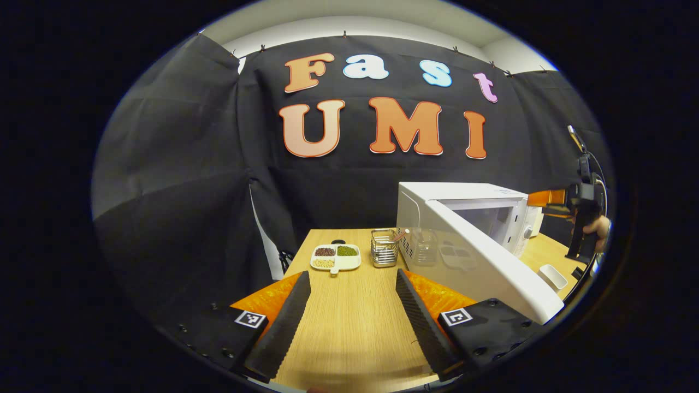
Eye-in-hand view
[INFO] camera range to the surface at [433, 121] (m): 0.70
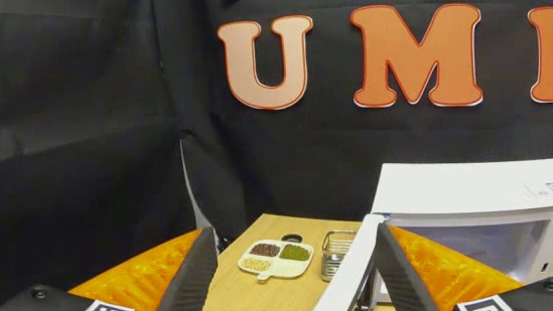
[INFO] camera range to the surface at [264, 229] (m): 0.93
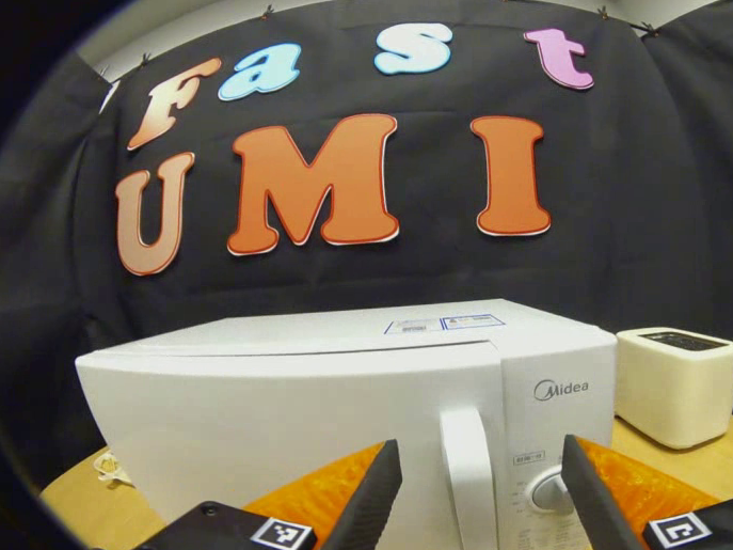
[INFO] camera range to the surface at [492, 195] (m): 0.64
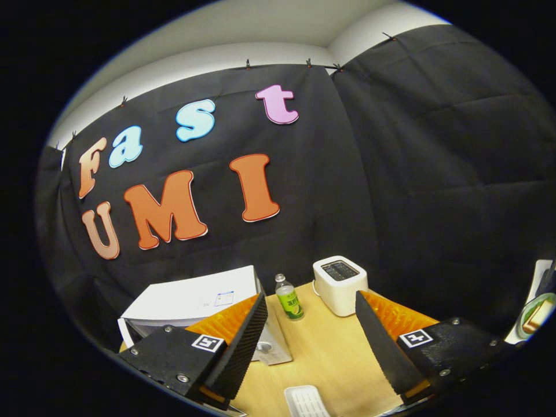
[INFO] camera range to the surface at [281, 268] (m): 0.79
